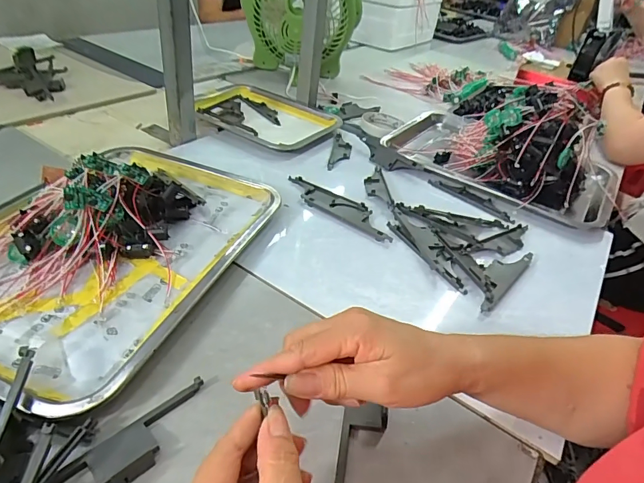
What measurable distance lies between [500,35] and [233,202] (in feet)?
5.814

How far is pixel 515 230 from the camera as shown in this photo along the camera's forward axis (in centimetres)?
56.9

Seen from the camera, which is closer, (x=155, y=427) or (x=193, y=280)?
(x=155, y=427)

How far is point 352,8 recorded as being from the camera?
3.045 feet

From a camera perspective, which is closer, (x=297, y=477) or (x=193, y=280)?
(x=297, y=477)

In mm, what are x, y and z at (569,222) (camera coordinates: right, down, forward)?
(350, -27, 597)

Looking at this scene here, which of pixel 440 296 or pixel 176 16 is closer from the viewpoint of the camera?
pixel 440 296

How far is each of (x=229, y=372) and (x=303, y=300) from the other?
0.107 metres

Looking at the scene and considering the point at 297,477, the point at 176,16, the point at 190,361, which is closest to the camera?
the point at 297,477

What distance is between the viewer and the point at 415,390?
253 mm

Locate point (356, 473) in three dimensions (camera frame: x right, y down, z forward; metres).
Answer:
(0.024, 0.166, 0.303)

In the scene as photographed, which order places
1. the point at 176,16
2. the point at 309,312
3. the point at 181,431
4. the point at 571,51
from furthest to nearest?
the point at 571,51, the point at 176,16, the point at 309,312, the point at 181,431

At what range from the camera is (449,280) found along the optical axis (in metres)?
0.470

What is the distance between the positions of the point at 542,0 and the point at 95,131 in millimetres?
1843

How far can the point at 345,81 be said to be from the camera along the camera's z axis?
106.6cm

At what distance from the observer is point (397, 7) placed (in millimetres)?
1334

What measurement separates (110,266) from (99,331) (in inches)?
3.24

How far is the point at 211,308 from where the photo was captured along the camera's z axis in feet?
1.327

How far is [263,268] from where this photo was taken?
45.8 cm

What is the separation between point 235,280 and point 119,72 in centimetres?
71.2

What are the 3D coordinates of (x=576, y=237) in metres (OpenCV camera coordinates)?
(0.354, -0.005, 0.588)

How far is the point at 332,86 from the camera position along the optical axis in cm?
104.9

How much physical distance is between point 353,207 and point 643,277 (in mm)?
751
